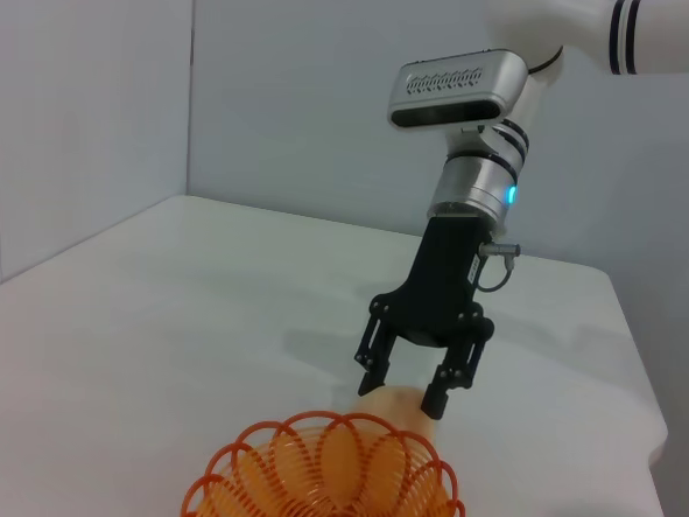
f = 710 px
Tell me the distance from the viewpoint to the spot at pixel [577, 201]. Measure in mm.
878 mm
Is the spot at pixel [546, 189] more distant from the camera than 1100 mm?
no
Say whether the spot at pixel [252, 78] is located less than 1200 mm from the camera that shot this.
yes
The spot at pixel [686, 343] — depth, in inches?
35.5 in
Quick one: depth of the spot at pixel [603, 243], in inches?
34.9 in
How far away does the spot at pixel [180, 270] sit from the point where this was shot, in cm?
72.8 cm
